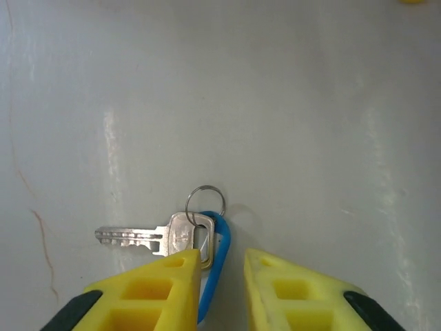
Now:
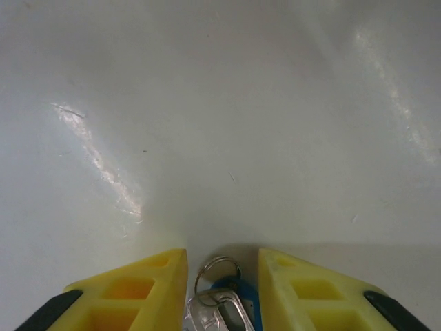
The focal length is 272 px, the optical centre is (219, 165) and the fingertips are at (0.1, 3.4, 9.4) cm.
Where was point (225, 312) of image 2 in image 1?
[197, 235]
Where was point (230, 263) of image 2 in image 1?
[217, 196]
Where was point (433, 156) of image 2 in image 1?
[396, 194]
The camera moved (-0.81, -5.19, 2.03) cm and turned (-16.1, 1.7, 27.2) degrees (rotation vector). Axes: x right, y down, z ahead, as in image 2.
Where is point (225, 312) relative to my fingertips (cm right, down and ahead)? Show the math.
Same point in image 1: (197, 235)
Lens distortion: small
Corrected for the turn = (197, 235) rotated by (16.1, -1.7, -27.2) degrees = (206, 164)
Parallax in y = 164 - 312 = -148 px
Pixels from centre = 164 - 165 = -1 px
Depth = (focal length · move down - pixels from centre · move ahead) / parallax = (272 · (-5.19) - (-1) · 2.03) / (-148) = (-1411.68 - (-2.03)) / (-148) = -1409.65 / (-148) = 9.5 cm
Right of the camera = (x - centre x) · depth / focal length = (225 - 219) · 9.5 / 272 = 0.2 cm
Down from the camera = (y - centre y) · depth / focal length = (312 - 165) · 9.5 / 272 = 5.1 cm
From the fingertips = (right, down, depth) - fingertips = (0.2, 5.1, 9.5) - (0.1, 3.4, 9.4) = (0.1, 1.7, 0.1) cm
Would the fingertips close on that exact spot? maybe
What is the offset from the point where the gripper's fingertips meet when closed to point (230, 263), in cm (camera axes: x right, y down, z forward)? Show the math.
Same point in image 1: (217, 196)
Lens distortion: small
Corrected for the turn = (217, 196) rotated by (16.1, -1.7, -27.2) degrees = (206, 121)
Parallax in y = 121 - 263 = -142 px
Pixels from centre = 121 - 165 = -44 px
Depth = (focal length · move down - pixels from centre · move ahead) / parallax = (272 · (-5.19) - (-44) · 2.03) / (-142) = (-1411.68 - (-89.32)) / (-142) = -1322.36 / (-142) = 9.3 cm
Right of the camera = (x - centre x) · depth / focal length = (230 - 219) · 9.3 / 272 = 0.4 cm
Down from the camera = (y - centre y) · depth / focal length = (263 - 165) · 9.3 / 272 = 3.4 cm
From the fingertips = (right, down, depth) - fingertips = (0.4, 3.4, 9.3) - (0.1, 3.4, 9.4) = (0.3, 0.0, -0.1) cm
Would the fingertips close on that exact spot? yes
